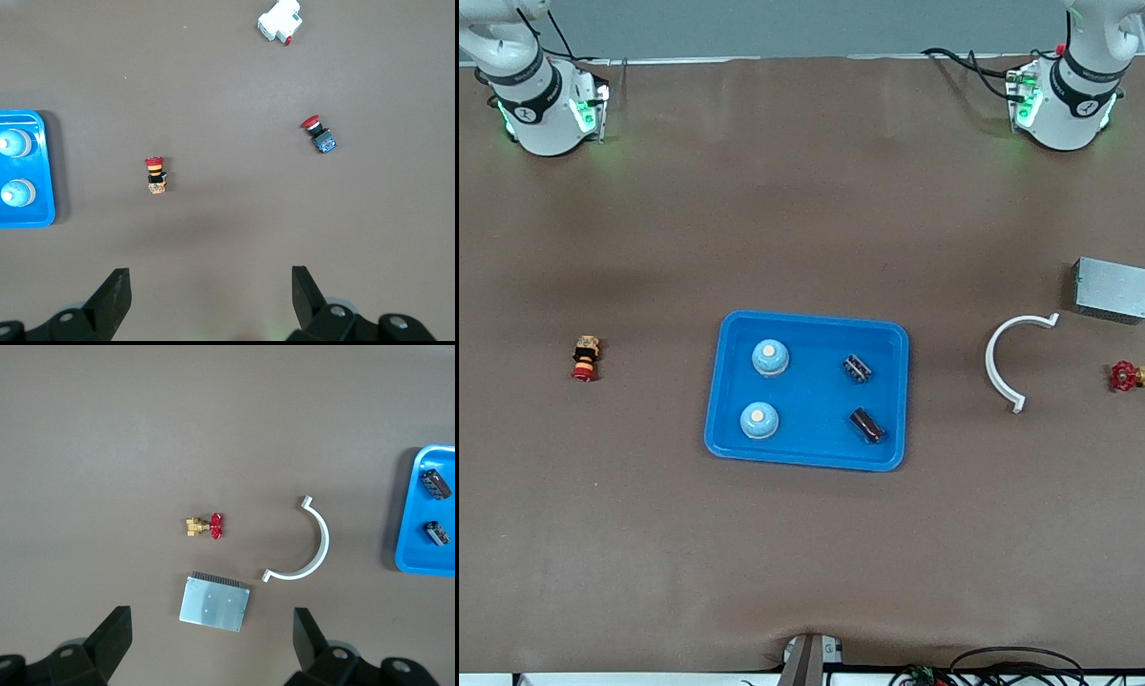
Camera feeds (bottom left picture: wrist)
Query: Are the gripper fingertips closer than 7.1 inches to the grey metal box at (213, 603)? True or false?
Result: False
